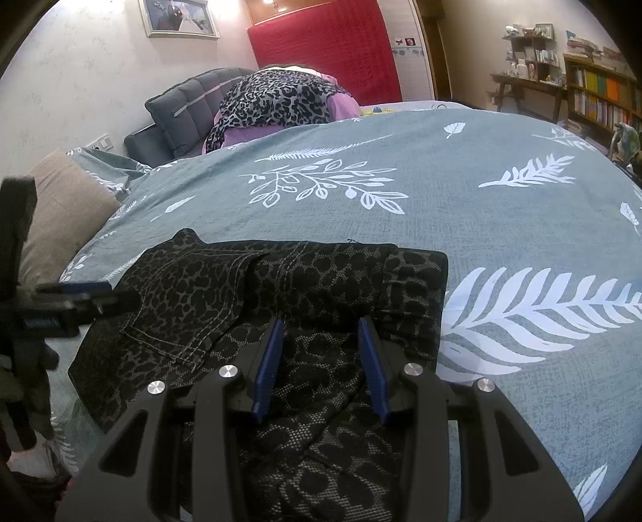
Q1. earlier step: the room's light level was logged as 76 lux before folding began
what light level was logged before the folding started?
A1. the light level was logged as 76 lux.

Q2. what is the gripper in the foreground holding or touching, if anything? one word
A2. clothing

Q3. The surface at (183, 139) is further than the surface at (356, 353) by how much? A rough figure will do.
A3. 104 cm

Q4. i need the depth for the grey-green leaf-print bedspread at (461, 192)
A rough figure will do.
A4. 26 cm

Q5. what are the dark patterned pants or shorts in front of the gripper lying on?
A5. they're lying on the leaf-print bedspread.

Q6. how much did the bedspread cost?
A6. i can't tell the price of the bedspread from a photo.

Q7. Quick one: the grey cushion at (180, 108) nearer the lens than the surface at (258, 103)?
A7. No

